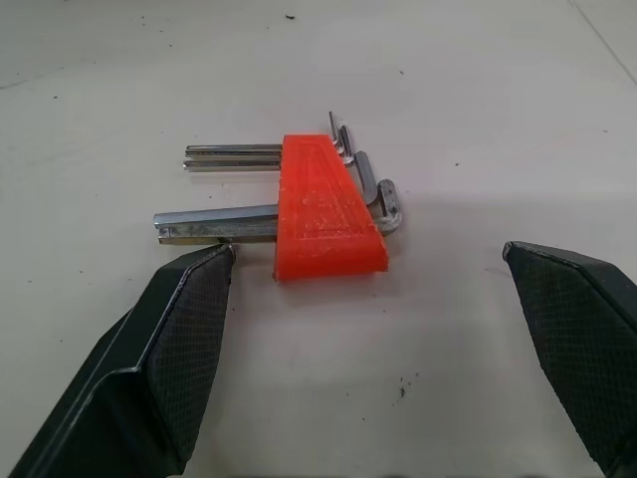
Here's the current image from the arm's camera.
Now find how far point (170, 334) is from point (52, 289). (Unit: mm) Digits only. Answer: 55
So how far away from us is point (288, 390) in this picture, in mm? Digits only. Answer: 90
At what distance from the camera does point (408, 380) appear, in mm? Digits only. Answer: 92
Please determine how far apart point (130, 313) and point (238, 404) are. (Unit: mm) Digits only. Answer: 36
How much farther from the viewer is point (285, 262) than point (170, 334), in mm? Digits only. Answer: 27
Which object lies further away from the lens, point (52, 289) or point (130, 313)? Answer: point (52, 289)
From this vantage point, how far off is point (238, 404), in mm? Digits only. Answer: 88
